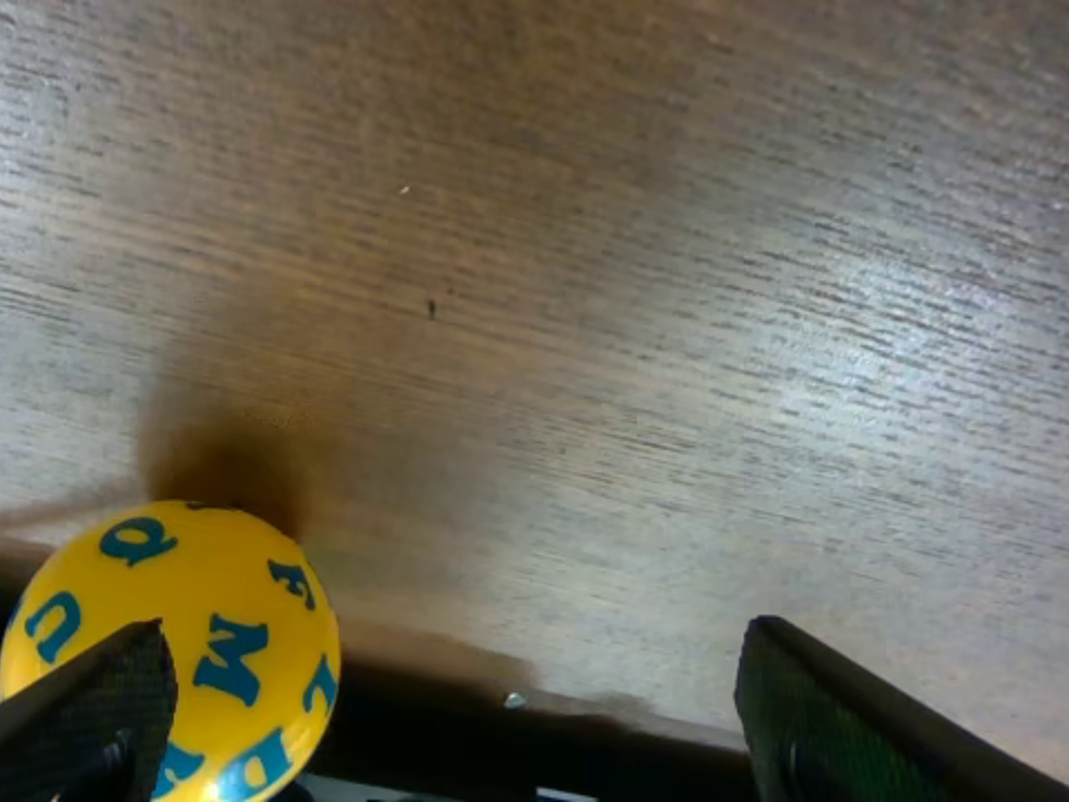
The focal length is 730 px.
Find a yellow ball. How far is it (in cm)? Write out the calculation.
Location: (188, 566)
Edge pixels: (49, 559), (321, 729)
Span in pixels = sqrt((321 - 49)**2 + (729 - 559)**2) = 321 px
Real span ~ 6.0 cm
Depth = focal length * real span / span in pixels = 730 * 6.0 / 321 = 13.6 cm
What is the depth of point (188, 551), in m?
0.13
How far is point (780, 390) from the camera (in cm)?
12.5
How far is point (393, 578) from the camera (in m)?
0.18
